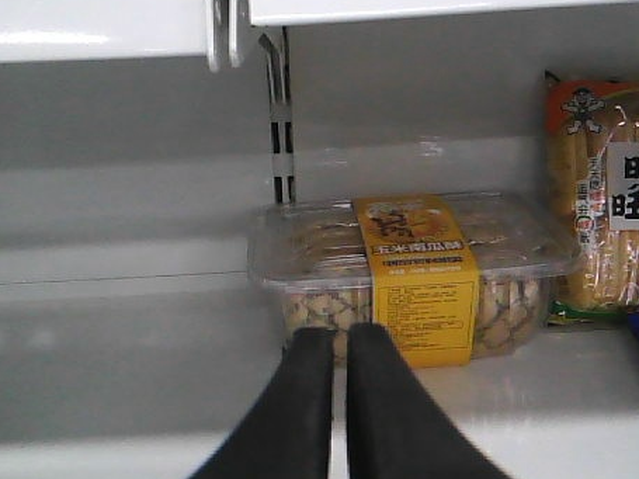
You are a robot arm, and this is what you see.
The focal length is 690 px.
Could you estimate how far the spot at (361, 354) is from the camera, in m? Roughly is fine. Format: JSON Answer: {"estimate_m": 0.10}
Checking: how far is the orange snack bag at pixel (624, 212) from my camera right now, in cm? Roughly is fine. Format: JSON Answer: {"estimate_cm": 55}
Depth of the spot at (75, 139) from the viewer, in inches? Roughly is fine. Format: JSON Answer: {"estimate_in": 23}
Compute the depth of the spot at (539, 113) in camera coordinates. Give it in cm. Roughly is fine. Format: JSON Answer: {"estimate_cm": 59}
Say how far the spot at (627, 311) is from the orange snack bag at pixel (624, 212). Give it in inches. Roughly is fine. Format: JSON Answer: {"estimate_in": 3}
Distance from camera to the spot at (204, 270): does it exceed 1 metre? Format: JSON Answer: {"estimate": false}
